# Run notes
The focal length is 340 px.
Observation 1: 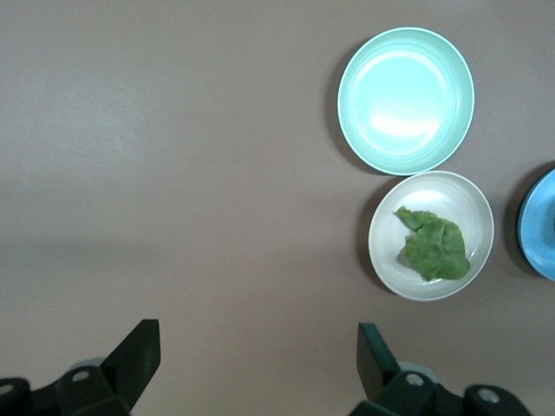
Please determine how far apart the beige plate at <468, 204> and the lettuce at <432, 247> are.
8.8 cm
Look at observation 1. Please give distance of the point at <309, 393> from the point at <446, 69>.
53.9 cm
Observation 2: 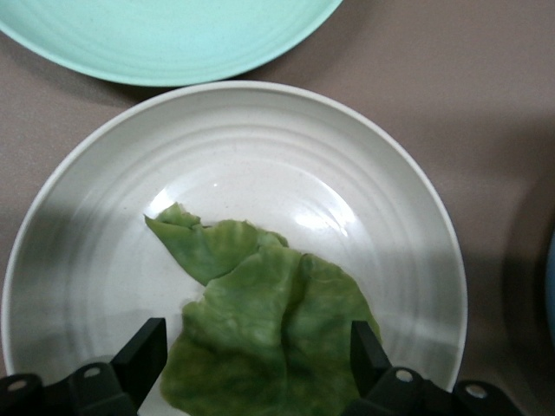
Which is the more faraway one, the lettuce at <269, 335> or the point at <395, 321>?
the point at <395, 321>
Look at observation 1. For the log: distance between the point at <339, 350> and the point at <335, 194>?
25.3 cm
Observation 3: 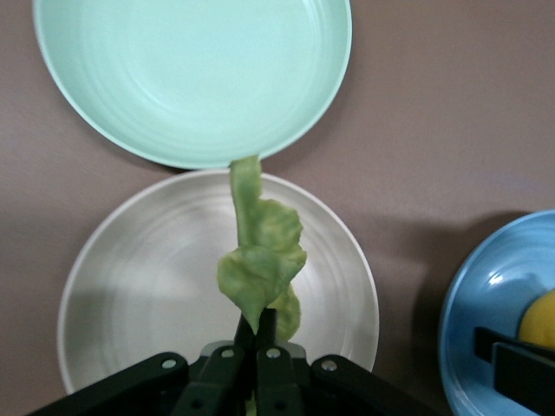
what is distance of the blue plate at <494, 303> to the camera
24.5 cm
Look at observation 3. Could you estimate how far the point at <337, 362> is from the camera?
11.0 cm
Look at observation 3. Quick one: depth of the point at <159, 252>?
22.4 cm
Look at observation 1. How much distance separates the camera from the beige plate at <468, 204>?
51.0 cm
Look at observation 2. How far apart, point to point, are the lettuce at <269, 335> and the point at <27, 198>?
13.2 cm
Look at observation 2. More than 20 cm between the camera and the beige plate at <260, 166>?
no
